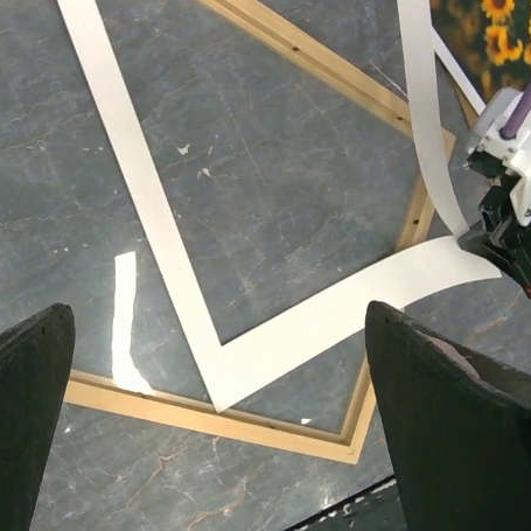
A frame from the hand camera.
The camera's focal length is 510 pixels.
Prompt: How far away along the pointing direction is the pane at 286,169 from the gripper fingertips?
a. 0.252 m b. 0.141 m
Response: a

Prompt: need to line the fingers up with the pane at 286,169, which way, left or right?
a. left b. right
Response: b

